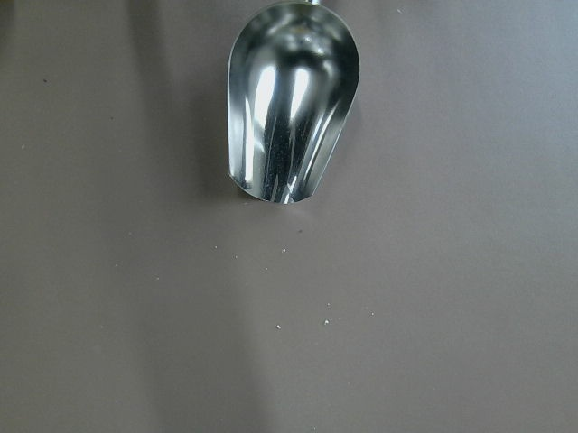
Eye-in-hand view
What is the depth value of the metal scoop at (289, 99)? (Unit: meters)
0.323
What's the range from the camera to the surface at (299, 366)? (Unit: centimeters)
34.4
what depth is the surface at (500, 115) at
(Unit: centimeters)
34.7
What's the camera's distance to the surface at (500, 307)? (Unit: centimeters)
34.4
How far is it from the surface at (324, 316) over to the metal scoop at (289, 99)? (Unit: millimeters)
177
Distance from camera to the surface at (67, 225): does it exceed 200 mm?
yes
